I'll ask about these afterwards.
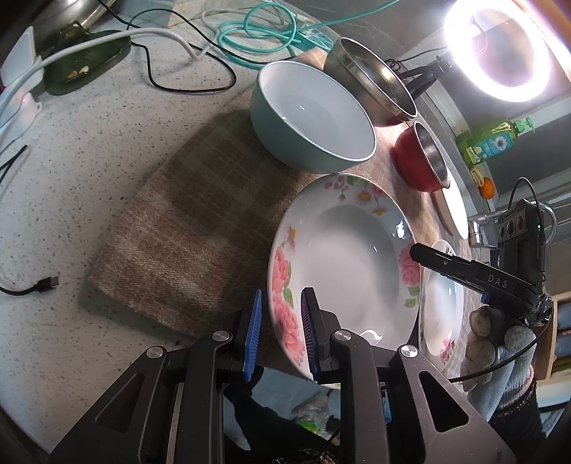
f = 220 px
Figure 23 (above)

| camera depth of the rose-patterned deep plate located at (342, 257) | 0.190 m |
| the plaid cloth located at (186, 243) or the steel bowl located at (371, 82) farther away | the steel bowl |
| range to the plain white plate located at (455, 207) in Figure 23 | 0.385 m |
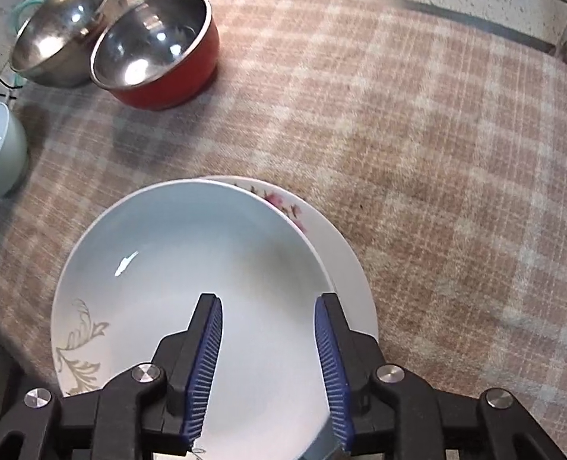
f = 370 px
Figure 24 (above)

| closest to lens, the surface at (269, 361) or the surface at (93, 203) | the surface at (269, 361) |
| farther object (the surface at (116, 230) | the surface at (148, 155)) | the surface at (148, 155) |
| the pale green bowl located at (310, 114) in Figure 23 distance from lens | 0.178 m |
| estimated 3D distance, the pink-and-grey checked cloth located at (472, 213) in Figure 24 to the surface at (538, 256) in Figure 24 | 0.056 m |
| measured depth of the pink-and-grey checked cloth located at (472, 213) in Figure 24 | 0.215 m |
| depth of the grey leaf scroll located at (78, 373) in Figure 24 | 0.199 m |
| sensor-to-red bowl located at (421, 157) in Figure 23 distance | 0.230 m |
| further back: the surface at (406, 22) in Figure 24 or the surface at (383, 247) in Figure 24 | the surface at (406, 22) in Figure 24 |
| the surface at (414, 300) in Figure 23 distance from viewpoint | 0.197 m |
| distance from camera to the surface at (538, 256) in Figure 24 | 0.199 m |
